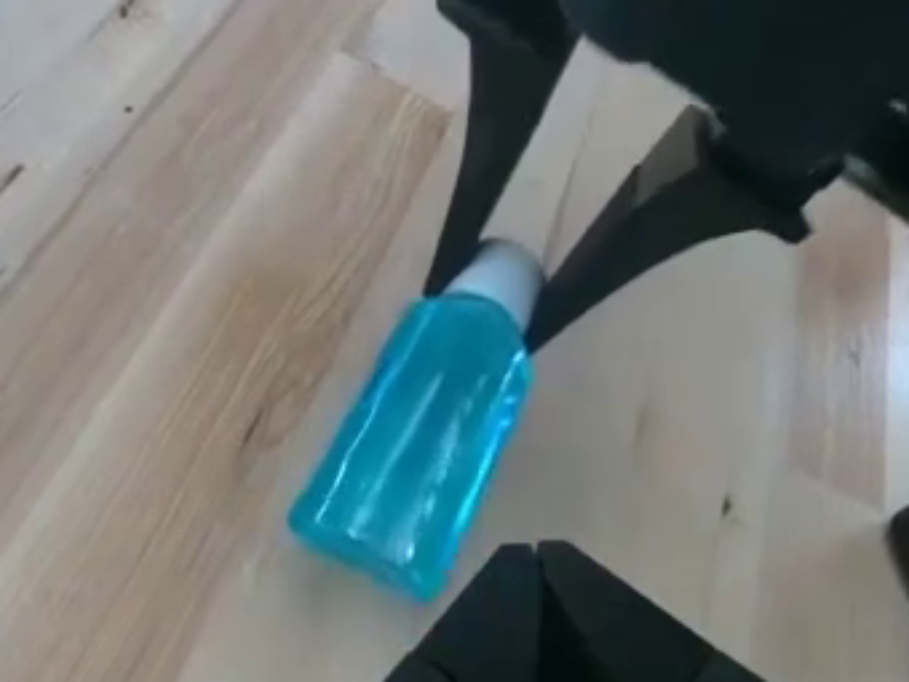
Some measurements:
From the image, the width of the bottle at (383, 509) is estimated at 3 cm.
The white cap at (501, 276) lies at a distance from the bottle at (383, 509) of about 7 cm.
Measured from the camera, the white cap is 21 cm away.
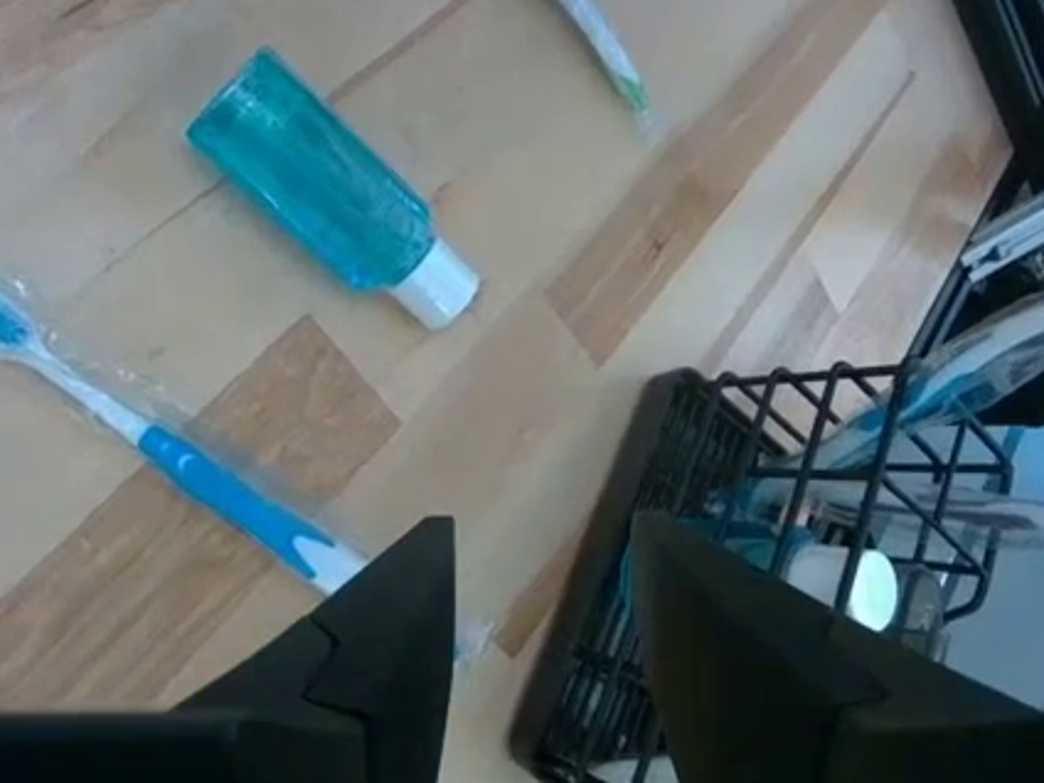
From the image, the width of the small teal tube at (284, 148) is estimated at 3 cm.
Measured from the camera, the small teal tube at (284, 148) is 22 cm away.
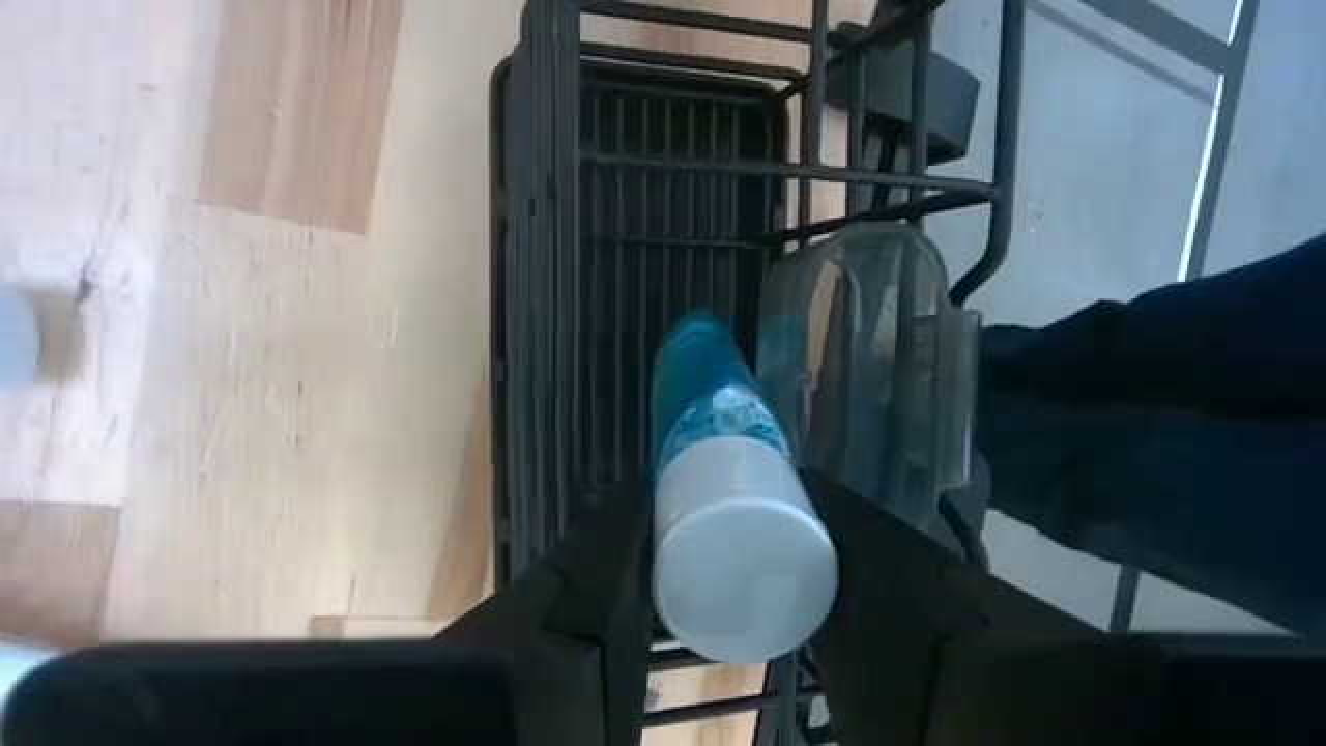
From the image, the width of the white cap at (742, 548) is estimated at 2 cm.
Measured from the camera, the white cap at (742, 548) is 8 cm away.
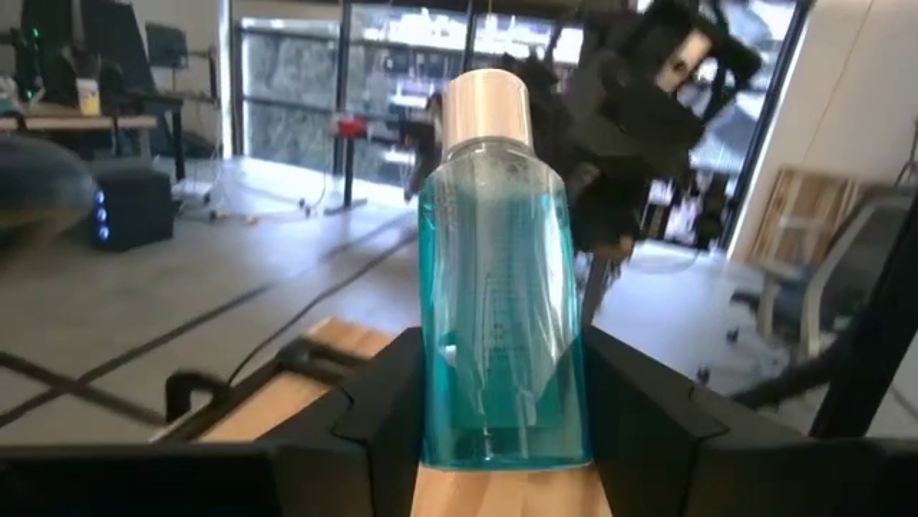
Measured from the camera, the white cap is 11 cm away.
